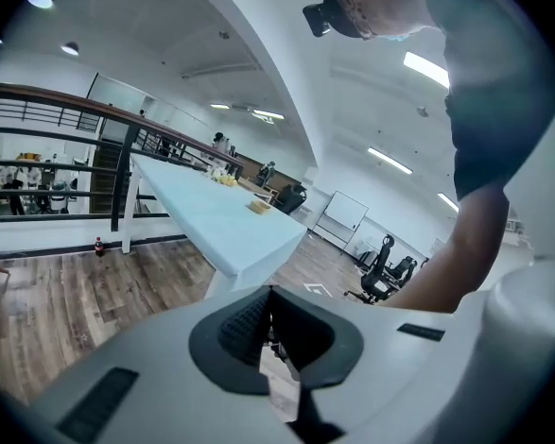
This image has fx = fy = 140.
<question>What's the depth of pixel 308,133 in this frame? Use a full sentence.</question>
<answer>From where the picture was taken, pixel 308,133 is about 104.0 in away.</answer>
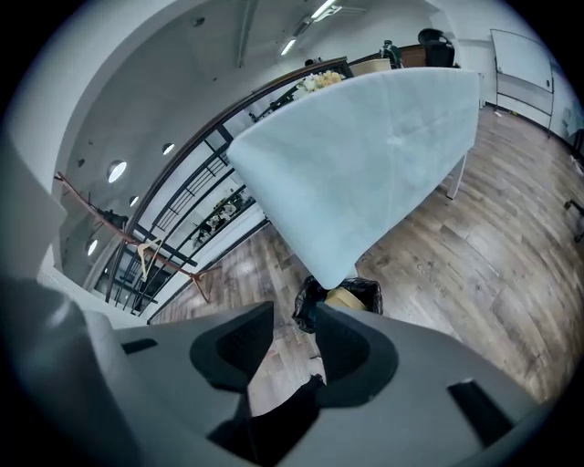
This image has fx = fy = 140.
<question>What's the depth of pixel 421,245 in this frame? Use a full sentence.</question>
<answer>From where the picture was taken, pixel 421,245 is about 22.5 in away.</answer>
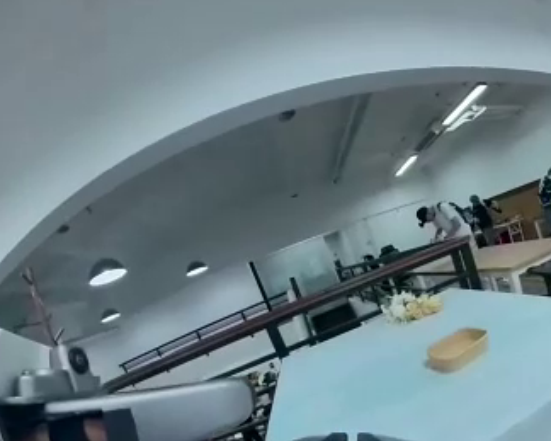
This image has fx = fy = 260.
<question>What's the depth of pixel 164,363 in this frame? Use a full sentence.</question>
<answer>From where the picture was taken, pixel 164,363 is about 54.3 in away.</answer>
